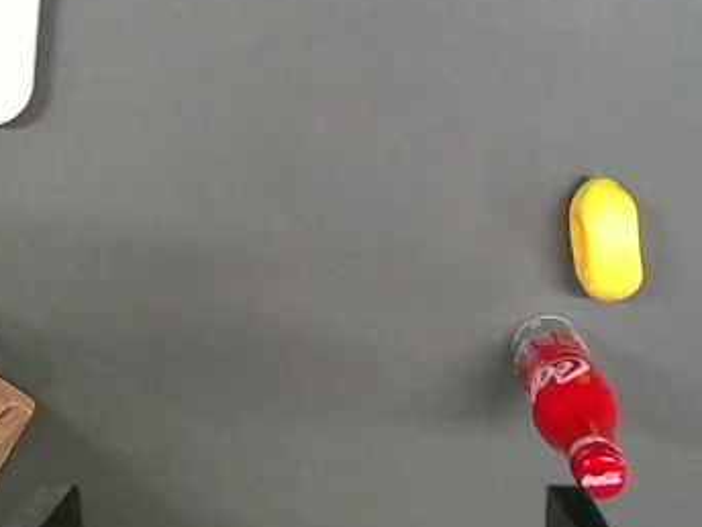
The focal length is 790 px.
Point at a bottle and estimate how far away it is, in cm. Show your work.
Pixel: (570, 395)
Edge pixels: (537, 429), (607, 387)
Size in pixels = sqrt((607 - 537)**2 + (429 - 387)**2) = 82 px
True size ~ 5.0 cm
Distance from the camera = focal length * true size / size in pixels = 790 * 5.0 / 82 = 48.2 cm
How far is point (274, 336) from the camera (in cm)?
60.2
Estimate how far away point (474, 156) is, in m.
0.56
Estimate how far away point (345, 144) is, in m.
0.56
